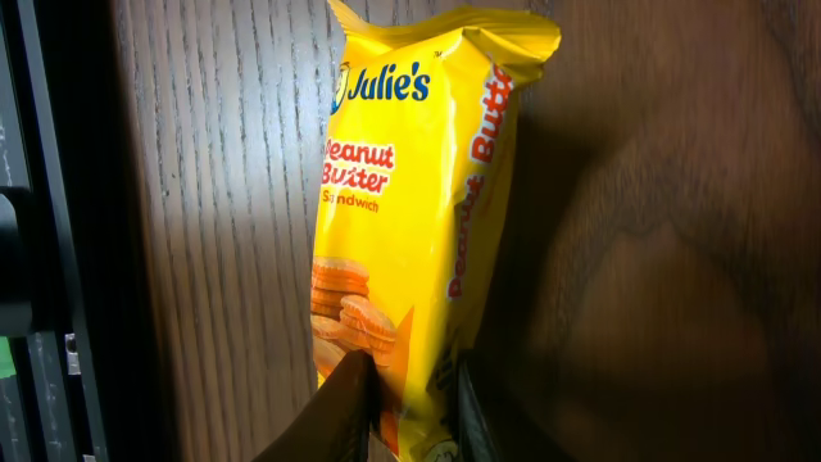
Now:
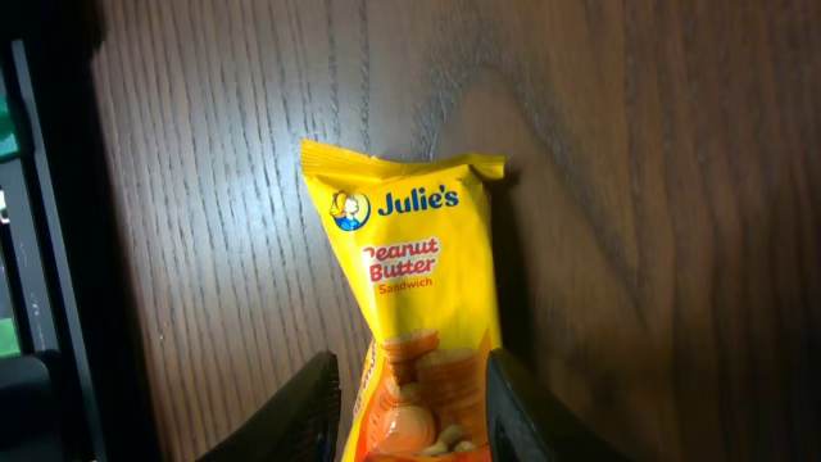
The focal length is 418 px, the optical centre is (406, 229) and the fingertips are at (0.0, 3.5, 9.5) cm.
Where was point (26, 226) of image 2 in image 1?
out of view
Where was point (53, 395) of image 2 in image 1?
[22, 248]
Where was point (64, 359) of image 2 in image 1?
[37, 204]
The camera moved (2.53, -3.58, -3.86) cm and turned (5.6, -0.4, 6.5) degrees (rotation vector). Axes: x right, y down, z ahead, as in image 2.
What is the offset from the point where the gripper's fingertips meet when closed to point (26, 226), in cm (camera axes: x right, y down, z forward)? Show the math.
In image 1: out of view, so can't triangulate
Depth by eye ≈ 16.8 cm
Right of the camera ≈ -15.5 cm
Down from the camera ≈ -0.1 cm
Offset = (right, down, depth) − fingertips = (-15.5, -0.1, 16.8) − (0.0, 3.5, 9.5) = (-15.5, -3.6, 7.3) cm
Would closing now pinch that exact spot? no
